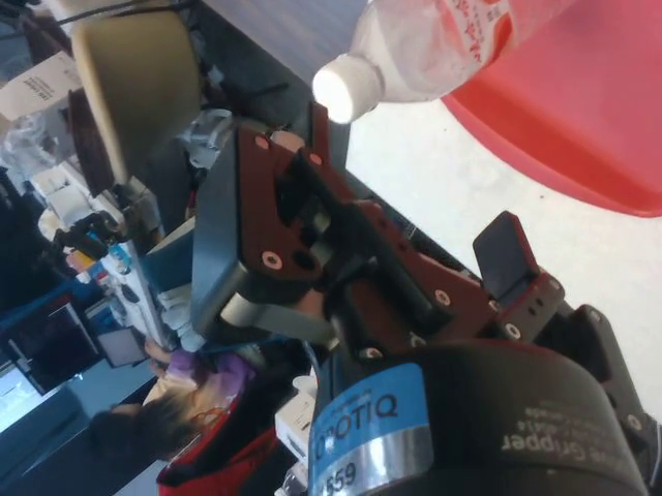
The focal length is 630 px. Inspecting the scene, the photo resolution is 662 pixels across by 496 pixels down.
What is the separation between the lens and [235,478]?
267.6cm

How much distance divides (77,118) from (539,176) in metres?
1.49

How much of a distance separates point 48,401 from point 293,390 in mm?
4406

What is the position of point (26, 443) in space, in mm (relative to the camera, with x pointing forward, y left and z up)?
(6097, 2938, -1780)

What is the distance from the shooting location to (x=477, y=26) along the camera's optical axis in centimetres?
35.2

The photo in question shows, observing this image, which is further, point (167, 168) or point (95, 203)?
point (167, 168)

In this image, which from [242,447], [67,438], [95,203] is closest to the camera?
[95,203]

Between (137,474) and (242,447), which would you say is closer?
(242,447)

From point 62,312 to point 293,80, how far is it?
1.55 metres

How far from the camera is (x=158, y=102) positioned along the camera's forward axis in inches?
73.40

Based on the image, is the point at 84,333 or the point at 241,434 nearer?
the point at 241,434

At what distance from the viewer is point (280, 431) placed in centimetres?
154.2

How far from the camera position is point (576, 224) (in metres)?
0.57

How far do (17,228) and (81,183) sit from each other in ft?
2.97

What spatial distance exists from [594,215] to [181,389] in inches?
99.41

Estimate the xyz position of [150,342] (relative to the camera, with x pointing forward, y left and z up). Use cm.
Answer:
(307.0, 88.3, -40.8)

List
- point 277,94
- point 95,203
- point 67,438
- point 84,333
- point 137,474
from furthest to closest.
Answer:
point 67,438, point 137,474, point 84,333, point 277,94, point 95,203

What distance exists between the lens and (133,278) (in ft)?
8.24

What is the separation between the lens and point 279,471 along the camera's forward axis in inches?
107.11

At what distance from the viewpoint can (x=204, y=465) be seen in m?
2.58

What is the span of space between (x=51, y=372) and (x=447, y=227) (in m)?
2.90

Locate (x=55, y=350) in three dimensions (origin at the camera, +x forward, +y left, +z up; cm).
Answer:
(303.3, 132.3, -44.1)

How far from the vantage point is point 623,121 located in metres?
0.48
